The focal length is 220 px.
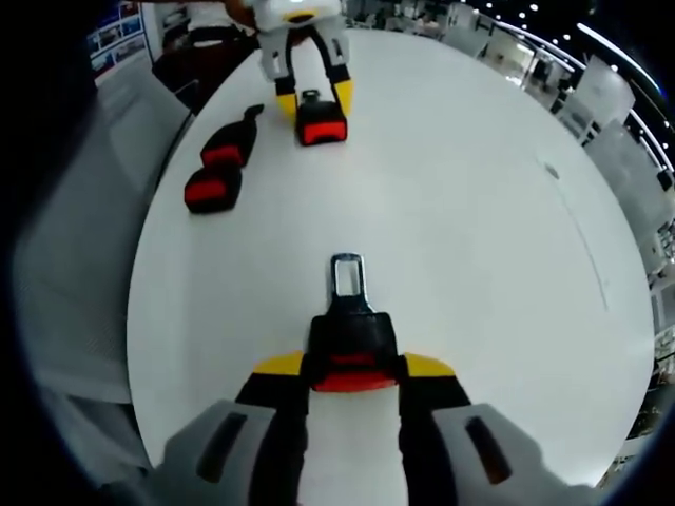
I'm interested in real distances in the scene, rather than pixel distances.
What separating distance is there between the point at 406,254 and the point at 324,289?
68mm

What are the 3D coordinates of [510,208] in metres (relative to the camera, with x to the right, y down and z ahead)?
(0.187, -0.057, 0.198)

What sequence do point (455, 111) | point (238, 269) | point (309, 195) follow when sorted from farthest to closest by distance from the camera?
point (455, 111), point (309, 195), point (238, 269)

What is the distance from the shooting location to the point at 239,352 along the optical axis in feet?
0.43

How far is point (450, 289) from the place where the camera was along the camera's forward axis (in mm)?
157

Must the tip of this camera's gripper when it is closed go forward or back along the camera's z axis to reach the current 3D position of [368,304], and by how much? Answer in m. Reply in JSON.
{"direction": "forward", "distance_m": 0.020}

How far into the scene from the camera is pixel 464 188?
0.20m

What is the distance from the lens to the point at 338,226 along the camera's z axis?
0.18 metres

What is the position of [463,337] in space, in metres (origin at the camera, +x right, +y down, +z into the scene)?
(0.087, 0.059, 0.141)

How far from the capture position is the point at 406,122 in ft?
0.82

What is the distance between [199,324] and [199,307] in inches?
0.53

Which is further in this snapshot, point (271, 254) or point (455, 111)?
point (455, 111)

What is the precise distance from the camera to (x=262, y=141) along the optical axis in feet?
0.74

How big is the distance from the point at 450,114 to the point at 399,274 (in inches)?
12.00

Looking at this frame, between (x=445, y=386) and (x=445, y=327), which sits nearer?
(x=445, y=386)

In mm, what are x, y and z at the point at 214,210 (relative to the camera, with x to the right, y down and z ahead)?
(-117, -43, 173)

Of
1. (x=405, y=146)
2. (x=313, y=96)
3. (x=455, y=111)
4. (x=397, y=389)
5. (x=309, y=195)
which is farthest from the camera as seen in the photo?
(x=455, y=111)

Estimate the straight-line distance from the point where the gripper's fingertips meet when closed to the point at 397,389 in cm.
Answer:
3.9

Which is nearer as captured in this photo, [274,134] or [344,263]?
[344,263]

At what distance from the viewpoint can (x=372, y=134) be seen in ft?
0.77

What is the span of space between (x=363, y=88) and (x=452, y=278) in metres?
0.34

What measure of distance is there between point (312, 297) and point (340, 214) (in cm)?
7.2

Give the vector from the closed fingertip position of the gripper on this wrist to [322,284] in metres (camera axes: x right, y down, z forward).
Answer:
(-0.020, -0.044, 0.030)

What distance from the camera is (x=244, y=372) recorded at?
0.416ft

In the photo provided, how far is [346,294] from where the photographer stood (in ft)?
0.50

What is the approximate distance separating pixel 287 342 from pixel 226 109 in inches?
14.74

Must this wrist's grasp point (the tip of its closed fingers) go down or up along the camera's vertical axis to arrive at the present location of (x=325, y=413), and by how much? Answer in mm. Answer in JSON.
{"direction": "down", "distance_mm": 39}
